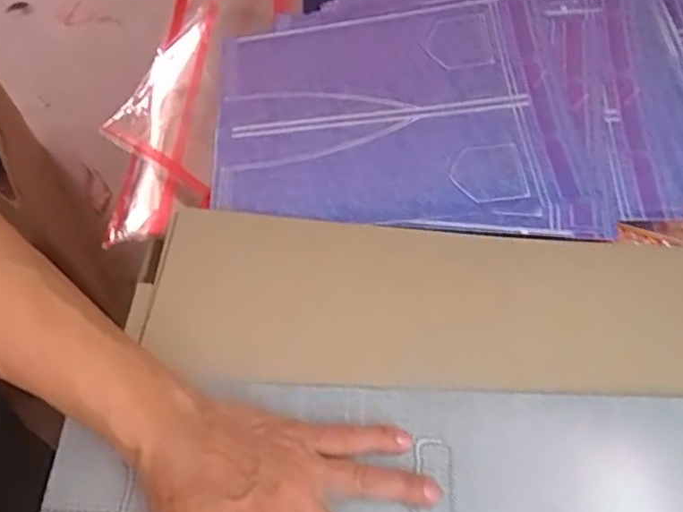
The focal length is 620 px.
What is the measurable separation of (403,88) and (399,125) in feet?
0.123

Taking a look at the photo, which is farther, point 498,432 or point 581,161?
point 581,161

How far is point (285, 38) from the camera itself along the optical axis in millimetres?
559

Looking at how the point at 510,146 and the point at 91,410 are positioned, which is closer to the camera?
the point at 91,410

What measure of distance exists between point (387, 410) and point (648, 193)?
0.805 feet

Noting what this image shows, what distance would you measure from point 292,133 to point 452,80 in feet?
0.469

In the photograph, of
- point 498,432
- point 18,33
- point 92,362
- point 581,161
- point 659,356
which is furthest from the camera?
point 18,33

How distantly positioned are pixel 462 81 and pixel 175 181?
0.250 meters

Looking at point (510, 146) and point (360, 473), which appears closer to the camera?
point (360, 473)

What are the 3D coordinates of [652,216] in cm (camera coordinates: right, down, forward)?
(22.1, -2.9, 43.6)

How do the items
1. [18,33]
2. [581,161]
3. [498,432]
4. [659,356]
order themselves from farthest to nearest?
[18,33], [659,356], [581,161], [498,432]

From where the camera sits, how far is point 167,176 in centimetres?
49.7

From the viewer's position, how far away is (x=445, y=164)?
1.571 ft

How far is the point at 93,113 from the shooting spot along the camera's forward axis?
5.560 ft

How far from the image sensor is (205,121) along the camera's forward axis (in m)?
0.528

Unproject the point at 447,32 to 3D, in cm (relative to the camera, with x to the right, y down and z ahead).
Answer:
(9.3, -19.6, 53.2)

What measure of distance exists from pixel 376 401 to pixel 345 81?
0.909ft

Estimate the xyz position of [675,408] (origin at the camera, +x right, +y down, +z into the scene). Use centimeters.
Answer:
(19.3, 8.8, 36.2)

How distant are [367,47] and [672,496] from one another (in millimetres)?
405

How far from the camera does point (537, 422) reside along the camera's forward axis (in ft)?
1.207

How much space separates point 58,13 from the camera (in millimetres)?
1736

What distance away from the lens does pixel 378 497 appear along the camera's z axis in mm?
353

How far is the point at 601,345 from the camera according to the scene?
1.900ft
